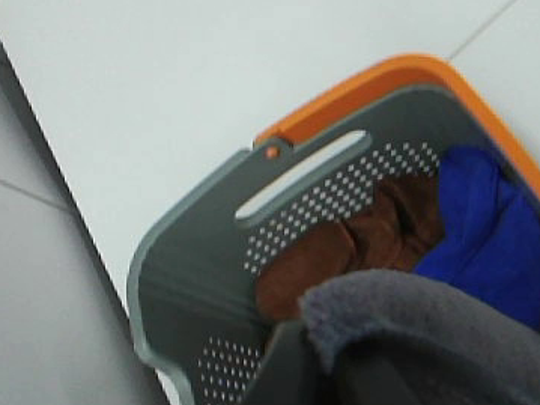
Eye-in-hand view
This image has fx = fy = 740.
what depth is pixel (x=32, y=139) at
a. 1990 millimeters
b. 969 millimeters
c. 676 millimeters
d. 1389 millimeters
b. 969 millimeters
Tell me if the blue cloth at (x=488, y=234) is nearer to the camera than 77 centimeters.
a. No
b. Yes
b. Yes
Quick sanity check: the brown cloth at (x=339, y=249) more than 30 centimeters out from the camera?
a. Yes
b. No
a. Yes
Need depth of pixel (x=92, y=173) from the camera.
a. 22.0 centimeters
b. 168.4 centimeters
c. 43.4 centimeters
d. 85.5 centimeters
d. 85.5 centimeters
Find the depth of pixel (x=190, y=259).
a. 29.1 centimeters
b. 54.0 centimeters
b. 54.0 centimeters
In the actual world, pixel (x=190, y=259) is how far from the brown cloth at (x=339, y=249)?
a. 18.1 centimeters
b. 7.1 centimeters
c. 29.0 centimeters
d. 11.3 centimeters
d. 11.3 centimeters
